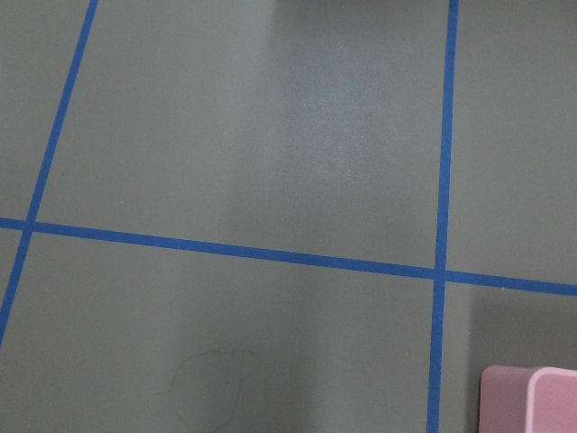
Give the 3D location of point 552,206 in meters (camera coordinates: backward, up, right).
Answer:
(-0.393, 0.009, 0.248)

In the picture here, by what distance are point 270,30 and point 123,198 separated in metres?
0.24

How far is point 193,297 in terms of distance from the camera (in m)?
0.39

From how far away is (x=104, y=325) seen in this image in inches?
15.27

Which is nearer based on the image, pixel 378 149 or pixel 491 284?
pixel 491 284

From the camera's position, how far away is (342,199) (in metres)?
0.40

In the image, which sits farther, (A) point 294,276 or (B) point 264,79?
(B) point 264,79

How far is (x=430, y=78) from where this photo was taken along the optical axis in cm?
42.9

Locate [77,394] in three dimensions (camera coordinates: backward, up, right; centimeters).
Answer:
(-37.5, -16.2, -19.2)

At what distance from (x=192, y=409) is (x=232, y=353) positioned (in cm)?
5.8

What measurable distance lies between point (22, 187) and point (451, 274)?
43.1 cm

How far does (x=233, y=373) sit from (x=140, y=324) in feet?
0.32

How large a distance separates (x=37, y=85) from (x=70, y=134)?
7.4 cm

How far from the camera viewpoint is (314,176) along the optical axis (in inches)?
16.19

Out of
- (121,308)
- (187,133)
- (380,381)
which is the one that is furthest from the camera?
(187,133)

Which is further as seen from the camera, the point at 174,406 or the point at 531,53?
the point at 531,53

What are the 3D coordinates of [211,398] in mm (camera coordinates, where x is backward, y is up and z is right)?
(-369, -162, -69)

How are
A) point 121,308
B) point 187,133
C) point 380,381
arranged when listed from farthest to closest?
1. point 187,133
2. point 121,308
3. point 380,381

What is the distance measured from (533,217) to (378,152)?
0.514ft

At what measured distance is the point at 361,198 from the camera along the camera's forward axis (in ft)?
1.32

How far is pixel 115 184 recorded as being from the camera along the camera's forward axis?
41.9 centimetres

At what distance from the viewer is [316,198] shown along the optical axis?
15.97 inches

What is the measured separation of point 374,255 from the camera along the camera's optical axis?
0.39m
